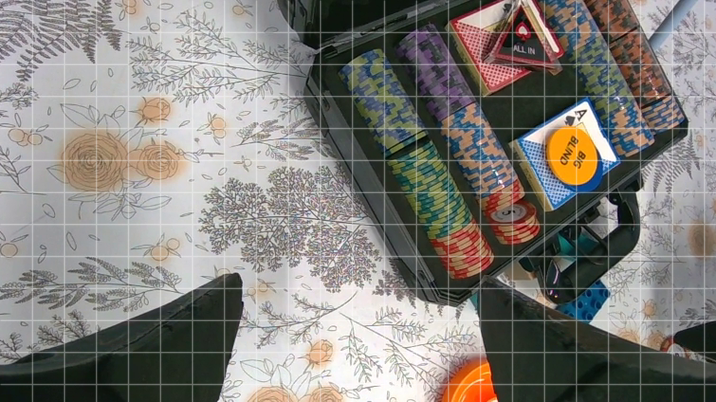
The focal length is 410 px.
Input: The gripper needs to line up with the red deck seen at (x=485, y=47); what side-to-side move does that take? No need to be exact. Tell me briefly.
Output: From here, 10cm to the right.
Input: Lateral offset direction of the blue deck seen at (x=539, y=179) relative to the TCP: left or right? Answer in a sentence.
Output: Pretty sure it's right.
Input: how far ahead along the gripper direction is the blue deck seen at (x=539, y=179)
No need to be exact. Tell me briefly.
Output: 16cm.
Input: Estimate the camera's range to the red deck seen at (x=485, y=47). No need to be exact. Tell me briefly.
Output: Approximately 32cm.
